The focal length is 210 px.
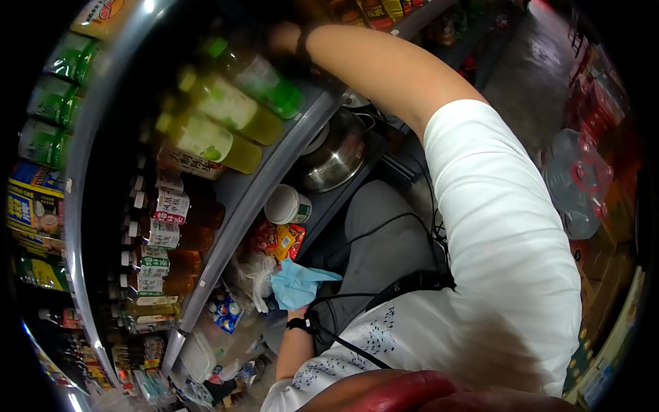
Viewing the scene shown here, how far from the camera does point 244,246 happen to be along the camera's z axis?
740 millimetres

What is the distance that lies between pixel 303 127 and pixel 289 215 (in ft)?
1.060

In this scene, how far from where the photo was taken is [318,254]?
104.0cm

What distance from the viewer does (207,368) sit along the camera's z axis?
1.767ft

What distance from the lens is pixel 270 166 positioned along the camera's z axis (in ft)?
1.272

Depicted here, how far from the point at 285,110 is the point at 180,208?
0.867 feet

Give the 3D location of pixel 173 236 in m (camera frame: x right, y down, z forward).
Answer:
(-0.308, 0.035, 0.329)

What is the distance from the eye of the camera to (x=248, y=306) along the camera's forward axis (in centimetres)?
70.1

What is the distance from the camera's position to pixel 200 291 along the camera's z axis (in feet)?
1.495

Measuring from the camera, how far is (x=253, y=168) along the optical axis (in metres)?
0.389

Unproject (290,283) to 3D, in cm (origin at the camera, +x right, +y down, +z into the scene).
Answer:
(-12.3, 20.0, 62.7)

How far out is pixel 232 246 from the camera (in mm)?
437

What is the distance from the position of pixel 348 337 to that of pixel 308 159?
0.558 m

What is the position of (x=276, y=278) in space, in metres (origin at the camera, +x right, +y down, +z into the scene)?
(-0.168, 0.186, 0.622)

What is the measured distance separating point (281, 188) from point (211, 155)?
343mm

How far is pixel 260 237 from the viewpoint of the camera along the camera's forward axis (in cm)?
76.1

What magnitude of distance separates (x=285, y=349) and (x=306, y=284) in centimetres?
22.2
